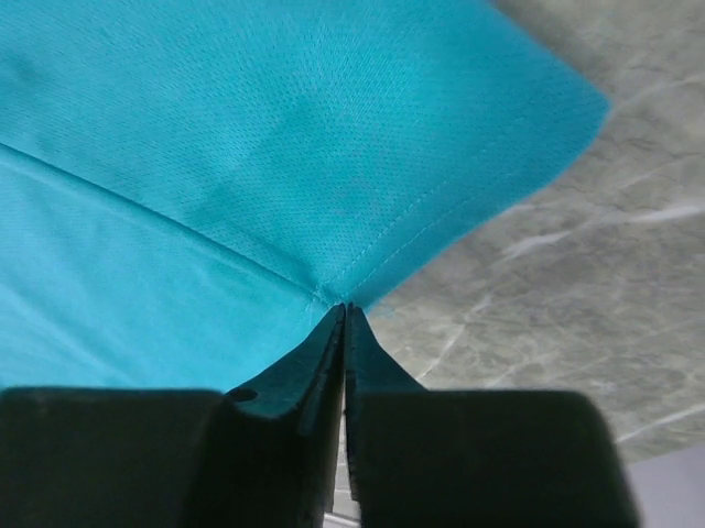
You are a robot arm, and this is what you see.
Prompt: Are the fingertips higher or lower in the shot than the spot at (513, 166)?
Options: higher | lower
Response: lower

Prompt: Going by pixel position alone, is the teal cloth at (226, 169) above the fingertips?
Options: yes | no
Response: yes

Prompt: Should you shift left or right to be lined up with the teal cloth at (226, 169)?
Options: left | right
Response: left

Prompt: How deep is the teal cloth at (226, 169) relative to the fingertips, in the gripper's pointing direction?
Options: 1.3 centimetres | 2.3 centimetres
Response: 2.3 centimetres

